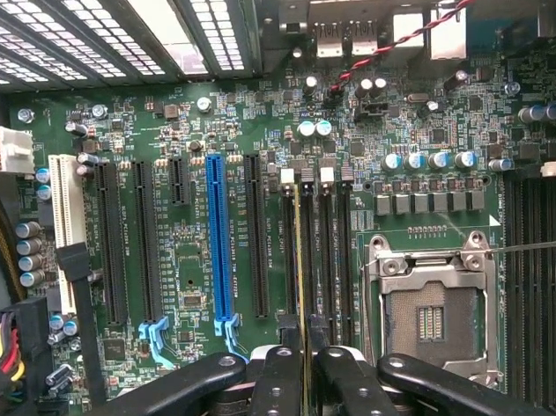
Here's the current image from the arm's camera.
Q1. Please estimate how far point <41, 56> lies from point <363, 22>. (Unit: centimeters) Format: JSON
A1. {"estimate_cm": 15.0}

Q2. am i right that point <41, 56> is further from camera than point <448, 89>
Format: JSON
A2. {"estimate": false}

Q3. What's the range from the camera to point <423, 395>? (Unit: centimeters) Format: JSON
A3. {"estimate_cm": 8.9}

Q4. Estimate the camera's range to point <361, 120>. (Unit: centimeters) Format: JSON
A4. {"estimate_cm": 19.2}

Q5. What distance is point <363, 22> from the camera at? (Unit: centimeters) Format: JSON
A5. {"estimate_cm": 17.4}

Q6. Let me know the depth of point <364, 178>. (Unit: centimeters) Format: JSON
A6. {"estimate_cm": 19.3}

